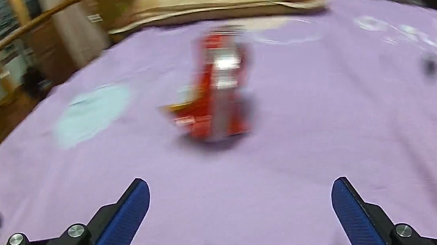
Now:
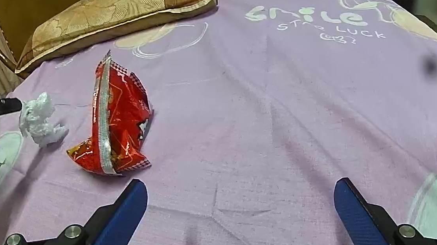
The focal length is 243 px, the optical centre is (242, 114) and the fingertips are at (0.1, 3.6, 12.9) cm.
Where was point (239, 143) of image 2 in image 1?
[364, 135]
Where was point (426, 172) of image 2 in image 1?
out of view
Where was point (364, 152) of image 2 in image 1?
out of view
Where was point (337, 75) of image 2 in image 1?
out of view
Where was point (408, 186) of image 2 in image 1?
out of view
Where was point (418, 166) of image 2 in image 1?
out of view
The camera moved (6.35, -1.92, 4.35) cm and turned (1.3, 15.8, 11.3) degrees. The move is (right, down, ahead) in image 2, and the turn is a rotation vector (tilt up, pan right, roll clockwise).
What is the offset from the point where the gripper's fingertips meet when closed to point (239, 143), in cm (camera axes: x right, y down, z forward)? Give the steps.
In image 1: (364, 135)
Lens distortion: too large to triangulate
Depth: about 20.6 cm
Right of the camera = (x - centre x) * depth / focal length = (239 - 242) * 20.6 / 243 = -0.3 cm
Down from the camera = (y - centre y) * depth / focal length = (143 - 114) * 20.6 / 243 = 2.5 cm
Offset = (right, down, depth) - fingertips = (-0.3, 2.5, 20.6) - (0.1, 3.6, 12.9) = (-0.4, -1.1, 7.7) cm
Is that point where the fingertips would close? no
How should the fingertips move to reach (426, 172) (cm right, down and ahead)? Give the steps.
In image 1: out of view, so can't triangulate
Depth: about 14.4 cm
Right of the camera: about 14.3 cm
Down from the camera: about 4.5 cm
Offset = (right, down, depth) - fingertips = (14.3, 4.5, 14.4) - (0.1, 3.6, 12.9) = (14.2, 0.9, 1.5) cm
Is that point where the fingertips would close? no
